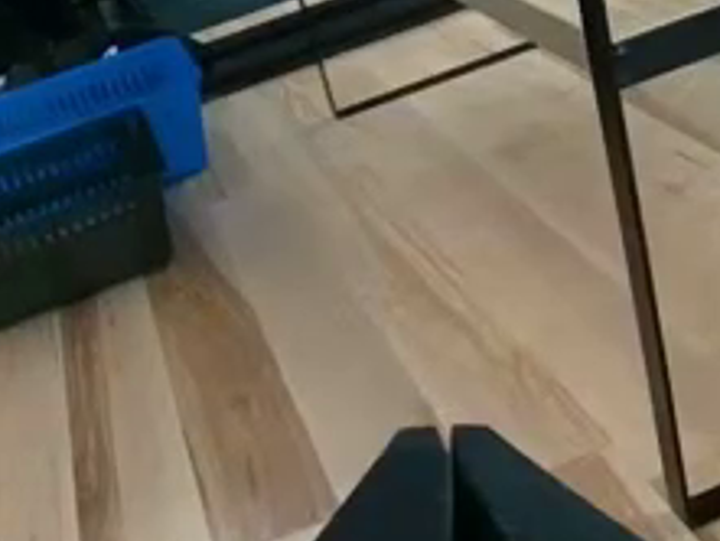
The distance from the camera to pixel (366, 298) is 460 millimetres.
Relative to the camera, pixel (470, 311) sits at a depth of 431 millimetres.
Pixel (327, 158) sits 603 millimetres from the camera.
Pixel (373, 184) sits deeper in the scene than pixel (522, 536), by 479 millimetres.
